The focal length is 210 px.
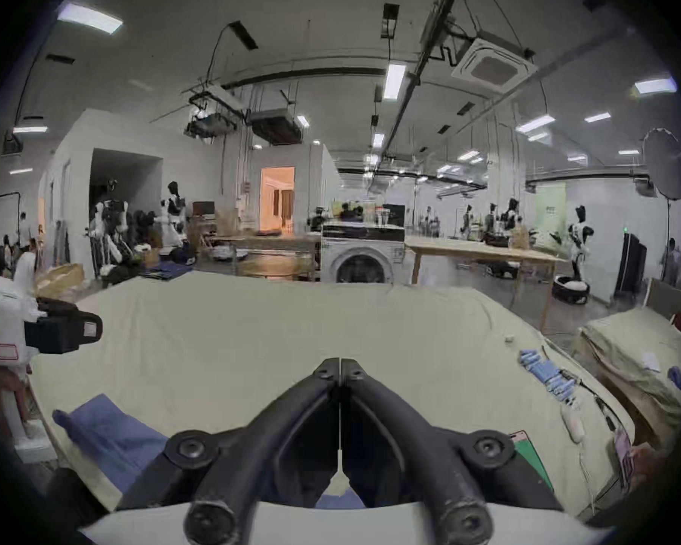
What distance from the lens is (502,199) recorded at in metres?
4.666

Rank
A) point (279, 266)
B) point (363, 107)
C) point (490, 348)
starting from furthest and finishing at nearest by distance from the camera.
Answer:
point (363, 107) > point (279, 266) > point (490, 348)

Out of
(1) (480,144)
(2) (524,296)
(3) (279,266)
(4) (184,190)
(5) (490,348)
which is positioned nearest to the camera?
(5) (490,348)

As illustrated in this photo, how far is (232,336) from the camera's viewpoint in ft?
1.770

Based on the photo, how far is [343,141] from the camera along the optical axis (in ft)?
24.981

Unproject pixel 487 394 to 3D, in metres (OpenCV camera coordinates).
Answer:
(0.318, 0.267, 0.346)

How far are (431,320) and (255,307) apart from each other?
632 millimetres

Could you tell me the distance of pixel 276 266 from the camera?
76.18 inches

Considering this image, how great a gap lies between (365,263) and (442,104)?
24.467 ft

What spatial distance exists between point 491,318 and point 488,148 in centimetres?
697.8

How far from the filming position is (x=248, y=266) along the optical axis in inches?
73.67

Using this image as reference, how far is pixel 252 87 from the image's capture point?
163.53 inches

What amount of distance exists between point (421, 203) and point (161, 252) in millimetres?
8076

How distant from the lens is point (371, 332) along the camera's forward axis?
625mm

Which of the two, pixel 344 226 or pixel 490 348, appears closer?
pixel 490 348

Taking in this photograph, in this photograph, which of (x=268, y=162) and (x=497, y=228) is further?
(x=268, y=162)

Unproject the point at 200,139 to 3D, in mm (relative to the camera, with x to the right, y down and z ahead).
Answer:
(-4089, -3847, 4588)

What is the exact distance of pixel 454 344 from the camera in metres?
0.547

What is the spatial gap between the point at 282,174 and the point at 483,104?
6.971 metres

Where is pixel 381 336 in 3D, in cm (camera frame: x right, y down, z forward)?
(11.8, 18.5, 60.0)

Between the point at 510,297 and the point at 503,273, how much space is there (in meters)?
1.137

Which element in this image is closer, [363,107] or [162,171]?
[162,171]

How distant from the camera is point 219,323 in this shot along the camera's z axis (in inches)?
23.57
